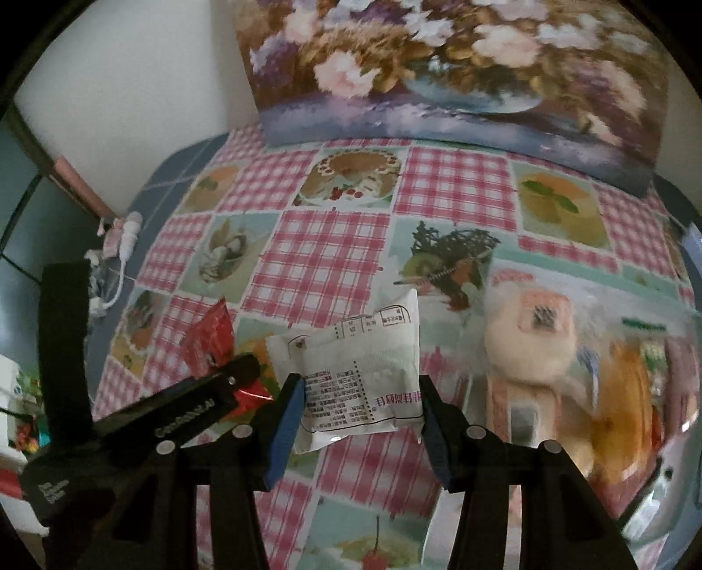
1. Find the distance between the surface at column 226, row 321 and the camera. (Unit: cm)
Estimated at 18.0cm.
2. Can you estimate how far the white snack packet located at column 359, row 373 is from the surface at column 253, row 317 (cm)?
Looks like 16.1cm.
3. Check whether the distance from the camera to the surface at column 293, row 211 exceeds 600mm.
no
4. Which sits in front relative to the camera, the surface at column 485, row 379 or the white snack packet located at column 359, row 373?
Pretty sure it's the white snack packet located at column 359, row 373.
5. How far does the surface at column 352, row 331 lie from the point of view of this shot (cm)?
Close to 11.8cm.
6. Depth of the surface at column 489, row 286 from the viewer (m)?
Roughly 0.156m from the viewpoint.
